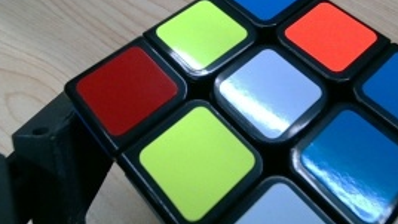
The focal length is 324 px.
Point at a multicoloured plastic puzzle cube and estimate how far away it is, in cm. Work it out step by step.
Position in the image: (269, 113)
Edge pixels: (135, 41), (397, 215)
Apparent size = sqrt((397 - 135)^2 + (215 - 41)^2) = 315 px
True size ≈ 6.4 cm
Depth = focal length * true size / apparent size = 324 * 6.4 / 315 = 6.6 cm
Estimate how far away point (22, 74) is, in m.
0.15
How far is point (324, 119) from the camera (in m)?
0.07
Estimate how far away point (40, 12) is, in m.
0.17
